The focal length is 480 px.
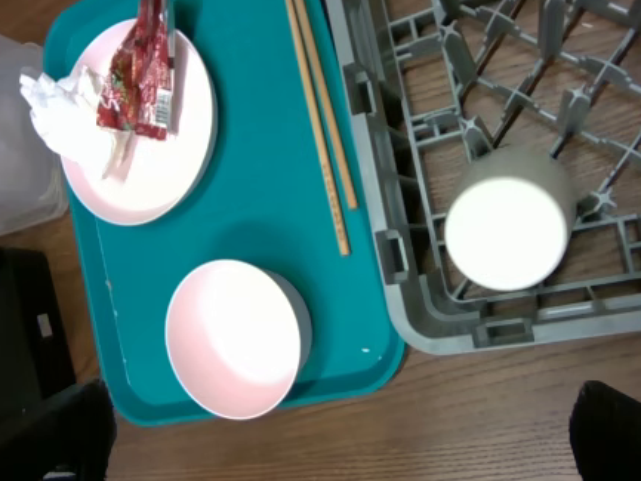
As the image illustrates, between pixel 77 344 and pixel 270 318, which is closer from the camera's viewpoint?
pixel 270 318

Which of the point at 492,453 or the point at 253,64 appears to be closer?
the point at 492,453

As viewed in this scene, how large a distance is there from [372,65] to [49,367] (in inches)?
16.73

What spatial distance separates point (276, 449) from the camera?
0.406 metres

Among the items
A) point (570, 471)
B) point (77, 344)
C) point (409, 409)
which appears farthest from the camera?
point (77, 344)

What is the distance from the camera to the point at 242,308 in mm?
396

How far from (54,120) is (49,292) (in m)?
0.182

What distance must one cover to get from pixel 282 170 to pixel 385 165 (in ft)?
0.466

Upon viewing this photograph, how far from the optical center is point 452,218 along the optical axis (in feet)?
0.762

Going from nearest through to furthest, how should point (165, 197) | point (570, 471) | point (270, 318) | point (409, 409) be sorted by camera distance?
point (570, 471), point (409, 409), point (270, 318), point (165, 197)

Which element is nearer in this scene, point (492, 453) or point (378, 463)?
point (492, 453)

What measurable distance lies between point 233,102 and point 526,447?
1.147 ft

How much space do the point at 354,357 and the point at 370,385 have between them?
0.029 meters

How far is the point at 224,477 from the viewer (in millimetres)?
429

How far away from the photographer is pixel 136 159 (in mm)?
457

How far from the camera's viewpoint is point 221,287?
0.387m

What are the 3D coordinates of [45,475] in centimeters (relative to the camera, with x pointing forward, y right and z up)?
(7.8, -4.4, -3.7)

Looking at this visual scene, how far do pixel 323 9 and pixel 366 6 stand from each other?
0.265 feet

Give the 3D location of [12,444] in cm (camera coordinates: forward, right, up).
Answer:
(7.0, -4.4, -2.9)

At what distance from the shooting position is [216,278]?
381 millimetres

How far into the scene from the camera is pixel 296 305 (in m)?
0.362

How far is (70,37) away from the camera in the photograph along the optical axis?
1.618 feet

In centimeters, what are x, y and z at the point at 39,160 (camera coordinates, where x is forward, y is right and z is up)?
(47.9, -27.6, 7.9)
